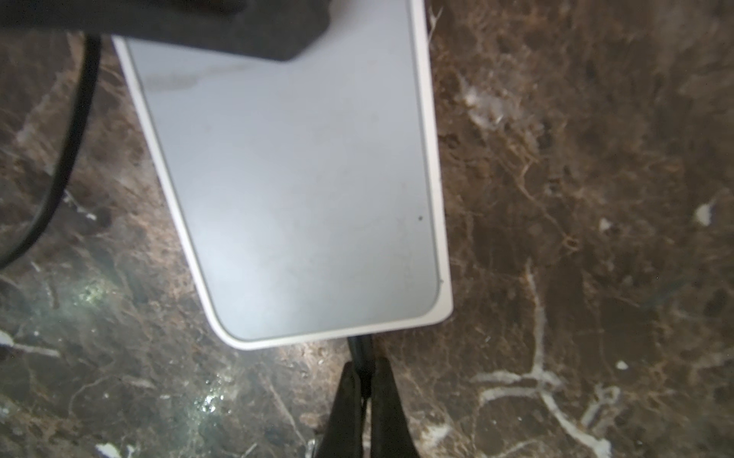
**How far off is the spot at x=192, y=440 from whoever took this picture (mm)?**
Approximately 114mm.

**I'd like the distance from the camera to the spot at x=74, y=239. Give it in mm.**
Approximately 94mm.

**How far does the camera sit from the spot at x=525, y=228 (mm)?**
Approximately 88mm.

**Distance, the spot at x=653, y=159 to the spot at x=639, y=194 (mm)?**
Approximately 11mm.

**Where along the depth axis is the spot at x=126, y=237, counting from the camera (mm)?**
Approximately 93mm.

